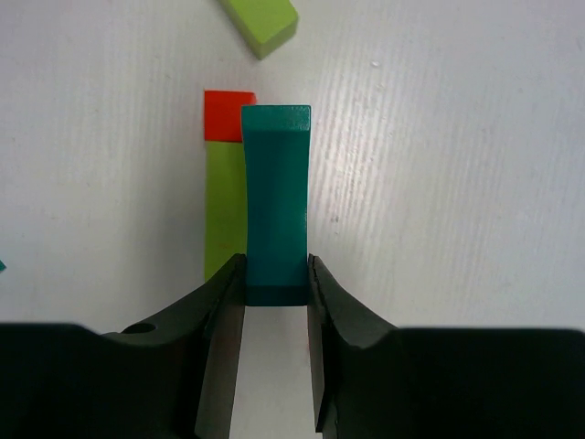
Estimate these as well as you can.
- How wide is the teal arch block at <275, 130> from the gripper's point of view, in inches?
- The teal arch block at <275, 130>: about 0.9 in.
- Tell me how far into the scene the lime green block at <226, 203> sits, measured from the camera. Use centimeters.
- That's 18.3 cm.
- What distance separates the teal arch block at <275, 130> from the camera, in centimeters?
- It's about 12.9 cm away.
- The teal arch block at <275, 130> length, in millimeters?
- Approximately 76 mm.
